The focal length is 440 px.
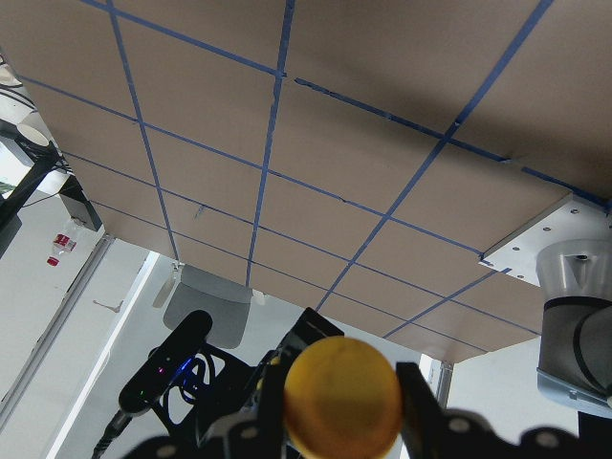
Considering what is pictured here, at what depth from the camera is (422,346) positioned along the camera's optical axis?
137.9 centimetres

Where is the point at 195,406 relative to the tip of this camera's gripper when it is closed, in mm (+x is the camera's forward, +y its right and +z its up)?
(137, -87, -60)

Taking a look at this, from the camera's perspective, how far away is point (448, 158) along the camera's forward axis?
632 mm

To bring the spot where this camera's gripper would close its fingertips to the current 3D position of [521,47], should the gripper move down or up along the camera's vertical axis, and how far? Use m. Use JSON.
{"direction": "up", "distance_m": 0.247}

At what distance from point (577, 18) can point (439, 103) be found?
170mm

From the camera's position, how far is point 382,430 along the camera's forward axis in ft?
0.45

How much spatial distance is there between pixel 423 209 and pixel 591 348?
1.040 feet

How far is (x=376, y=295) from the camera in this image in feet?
3.75

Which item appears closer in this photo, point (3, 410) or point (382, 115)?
point (382, 115)

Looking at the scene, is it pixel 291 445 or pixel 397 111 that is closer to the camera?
pixel 291 445

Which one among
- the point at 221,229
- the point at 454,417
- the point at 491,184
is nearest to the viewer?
the point at 454,417

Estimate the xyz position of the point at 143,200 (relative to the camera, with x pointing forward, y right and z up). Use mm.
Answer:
(1071, -394, 74)

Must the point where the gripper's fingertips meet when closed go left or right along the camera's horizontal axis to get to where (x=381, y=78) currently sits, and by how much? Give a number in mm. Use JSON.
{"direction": "right", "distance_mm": 78}

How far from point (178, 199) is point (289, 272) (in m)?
0.36

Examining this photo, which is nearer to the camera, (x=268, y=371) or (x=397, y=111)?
(x=268, y=371)

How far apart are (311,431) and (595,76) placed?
49.4 cm

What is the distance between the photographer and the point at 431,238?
2.718 ft

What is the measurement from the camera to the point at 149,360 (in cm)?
30.5

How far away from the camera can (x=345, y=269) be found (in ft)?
3.50

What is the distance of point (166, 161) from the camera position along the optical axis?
882mm

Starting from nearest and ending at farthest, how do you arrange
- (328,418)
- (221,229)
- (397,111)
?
(328,418)
(397,111)
(221,229)

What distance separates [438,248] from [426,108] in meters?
0.36

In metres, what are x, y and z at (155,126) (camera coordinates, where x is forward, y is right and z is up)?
(0.787, -0.269, 0.185)

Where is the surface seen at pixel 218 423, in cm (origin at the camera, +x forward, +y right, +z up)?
(11.8, -2.4, -5.1)

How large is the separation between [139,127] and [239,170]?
19.4cm

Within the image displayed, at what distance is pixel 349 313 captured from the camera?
1329 mm

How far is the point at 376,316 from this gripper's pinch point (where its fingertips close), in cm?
115.3
